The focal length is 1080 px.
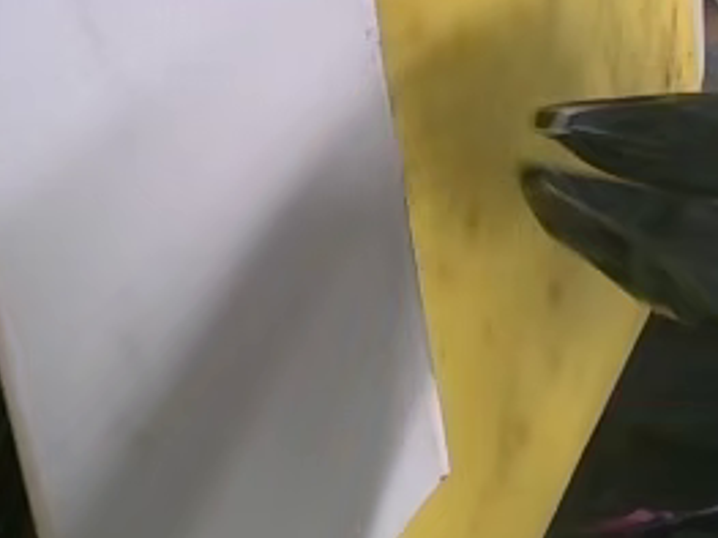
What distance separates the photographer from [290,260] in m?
0.095

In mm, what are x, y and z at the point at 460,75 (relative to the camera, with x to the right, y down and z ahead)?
(17, -32, 177)

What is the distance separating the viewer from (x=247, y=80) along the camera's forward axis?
0.294ft

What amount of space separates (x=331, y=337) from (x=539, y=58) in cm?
13.2

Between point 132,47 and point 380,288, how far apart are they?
52 millimetres

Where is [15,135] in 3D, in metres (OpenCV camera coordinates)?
(-0.020, -0.008, 0.062)

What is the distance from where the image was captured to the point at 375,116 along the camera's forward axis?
12.1 centimetres

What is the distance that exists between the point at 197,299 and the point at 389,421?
0.048 meters

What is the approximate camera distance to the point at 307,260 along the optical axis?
0.322ft

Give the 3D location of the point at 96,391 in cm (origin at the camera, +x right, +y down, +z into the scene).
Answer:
(-1.6, 0.7, 6.6)

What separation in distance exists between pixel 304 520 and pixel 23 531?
36mm

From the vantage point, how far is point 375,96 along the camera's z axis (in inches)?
4.79

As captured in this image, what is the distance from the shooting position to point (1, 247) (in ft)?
0.200

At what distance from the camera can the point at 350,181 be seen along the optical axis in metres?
0.112

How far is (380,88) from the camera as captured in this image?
12.3cm

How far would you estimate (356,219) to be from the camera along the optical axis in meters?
0.114

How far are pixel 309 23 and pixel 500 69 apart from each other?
0.331 feet
